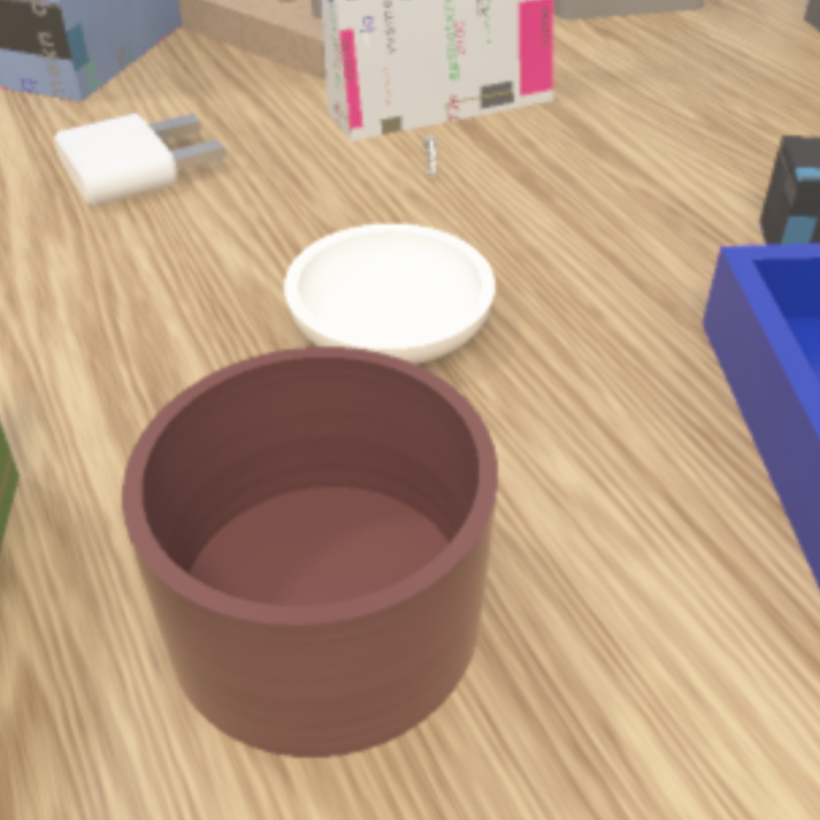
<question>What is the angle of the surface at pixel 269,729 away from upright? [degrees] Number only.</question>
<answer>2</answer>
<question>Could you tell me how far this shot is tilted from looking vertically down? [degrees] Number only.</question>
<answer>46</answer>
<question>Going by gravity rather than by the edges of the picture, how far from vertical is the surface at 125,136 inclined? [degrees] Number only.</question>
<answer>90</answer>
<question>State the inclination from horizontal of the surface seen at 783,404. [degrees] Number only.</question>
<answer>89</answer>
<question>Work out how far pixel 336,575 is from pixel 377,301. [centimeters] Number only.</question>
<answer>9.5</answer>
